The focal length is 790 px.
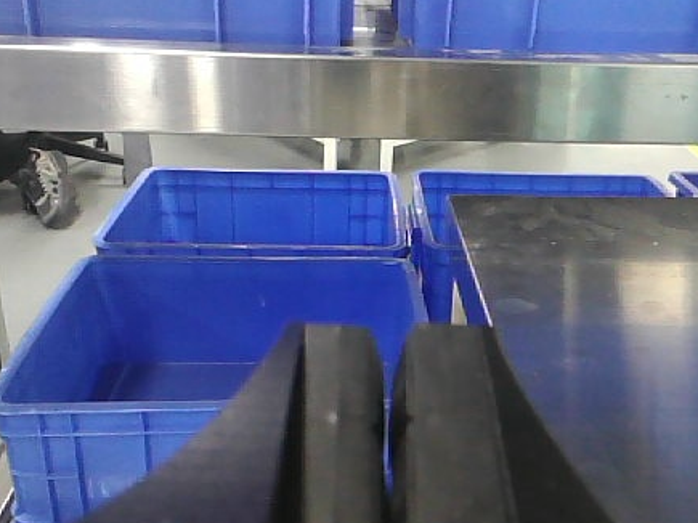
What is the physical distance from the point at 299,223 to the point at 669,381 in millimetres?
1030

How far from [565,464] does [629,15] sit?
0.578m

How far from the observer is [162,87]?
0.543 m

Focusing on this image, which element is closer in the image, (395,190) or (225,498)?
(225,498)

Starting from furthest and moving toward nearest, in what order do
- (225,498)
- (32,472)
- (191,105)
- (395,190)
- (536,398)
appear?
1. (395,190)
2. (32,472)
3. (191,105)
4. (536,398)
5. (225,498)

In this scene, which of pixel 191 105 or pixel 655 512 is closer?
pixel 655 512

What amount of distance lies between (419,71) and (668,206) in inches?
8.30

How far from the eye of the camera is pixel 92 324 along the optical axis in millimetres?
988

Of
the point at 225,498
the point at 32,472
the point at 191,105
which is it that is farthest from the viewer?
the point at 32,472

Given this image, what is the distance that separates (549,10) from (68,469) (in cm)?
60.1

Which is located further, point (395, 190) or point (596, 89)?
point (395, 190)

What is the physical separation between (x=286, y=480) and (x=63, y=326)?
87.6 cm

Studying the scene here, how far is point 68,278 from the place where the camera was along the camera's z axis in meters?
0.949

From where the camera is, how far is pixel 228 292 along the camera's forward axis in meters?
1.055

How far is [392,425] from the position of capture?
0.101 metres

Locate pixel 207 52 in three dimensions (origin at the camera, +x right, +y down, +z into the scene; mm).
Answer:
(-97, -144, 536)

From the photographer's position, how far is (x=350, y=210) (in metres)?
1.386

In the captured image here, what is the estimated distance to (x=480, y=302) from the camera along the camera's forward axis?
0.447 meters

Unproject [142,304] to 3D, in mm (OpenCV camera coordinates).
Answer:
(-269, 54, 1043)

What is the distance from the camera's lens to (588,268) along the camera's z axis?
0.482 metres

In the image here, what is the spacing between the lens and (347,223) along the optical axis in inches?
54.72

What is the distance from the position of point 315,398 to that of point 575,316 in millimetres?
353

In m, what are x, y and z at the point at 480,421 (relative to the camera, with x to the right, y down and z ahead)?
(0.015, 0.019, 0.094)
